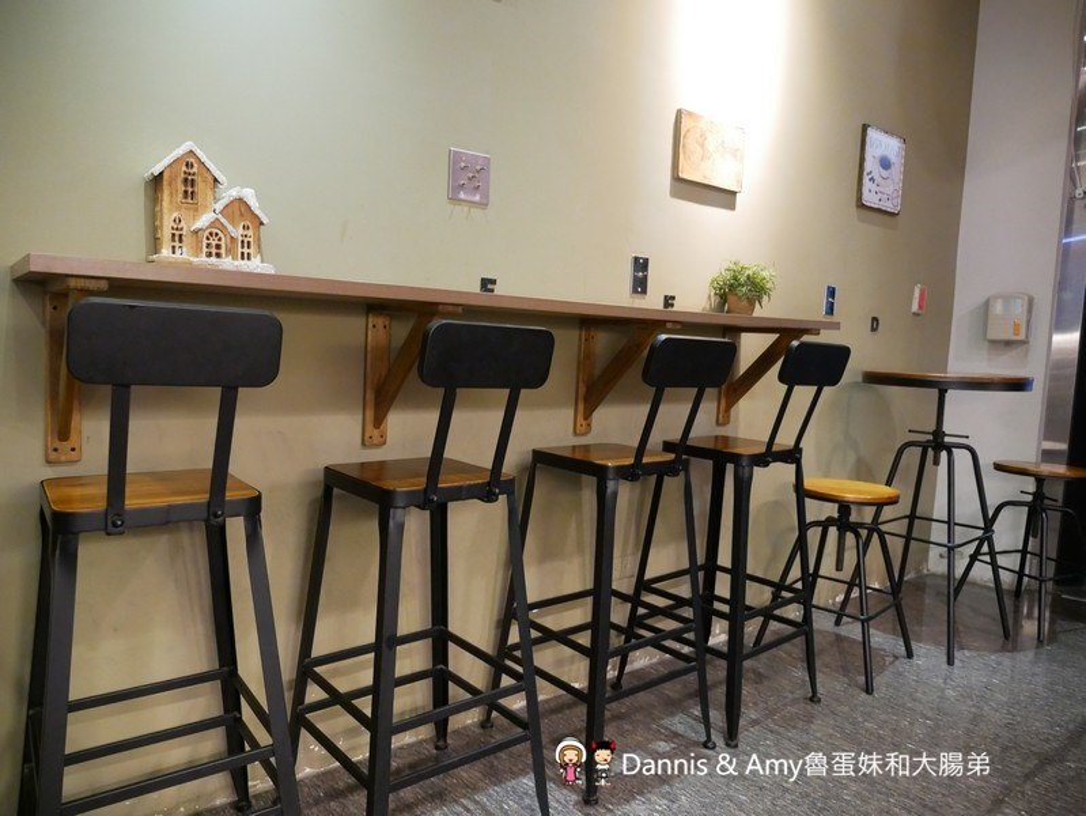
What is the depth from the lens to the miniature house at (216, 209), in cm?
141.6
